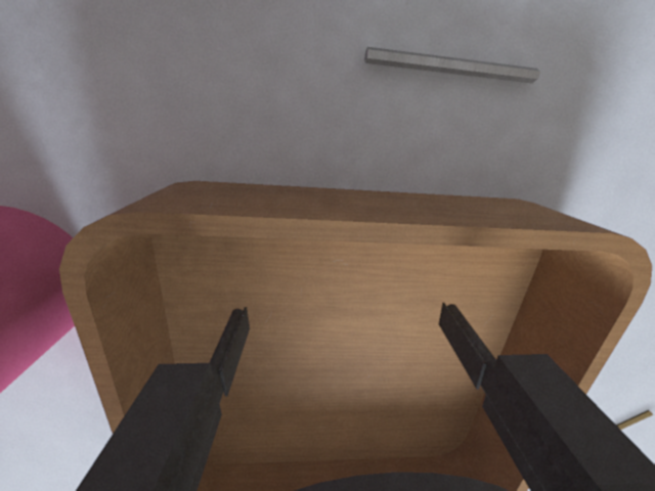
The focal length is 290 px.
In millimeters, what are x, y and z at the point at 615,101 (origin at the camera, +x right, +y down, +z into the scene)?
(136, -68, 135)

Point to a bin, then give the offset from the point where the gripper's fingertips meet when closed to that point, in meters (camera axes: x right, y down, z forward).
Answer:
[345, 318], offset (0.003, 0.013, 0.047)

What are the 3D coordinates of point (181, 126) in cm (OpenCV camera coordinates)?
(-6.4, -5.2, 12.5)

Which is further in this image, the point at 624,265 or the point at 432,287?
the point at 432,287

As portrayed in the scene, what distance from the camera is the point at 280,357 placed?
178 millimetres

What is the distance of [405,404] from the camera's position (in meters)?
0.205

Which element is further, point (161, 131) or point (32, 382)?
point (32, 382)

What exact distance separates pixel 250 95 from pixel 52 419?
0.243 m

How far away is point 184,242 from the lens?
143 millimetres

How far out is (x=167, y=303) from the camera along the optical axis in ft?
0.514

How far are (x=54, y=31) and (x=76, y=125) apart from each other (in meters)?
0.033

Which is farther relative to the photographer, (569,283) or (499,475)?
(499,475)

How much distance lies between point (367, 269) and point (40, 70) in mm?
165

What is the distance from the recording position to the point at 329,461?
224 millimetres

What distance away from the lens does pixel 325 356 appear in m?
0.181

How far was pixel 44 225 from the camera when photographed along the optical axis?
0.133 m

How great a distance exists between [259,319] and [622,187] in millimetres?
211

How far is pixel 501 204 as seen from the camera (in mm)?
136
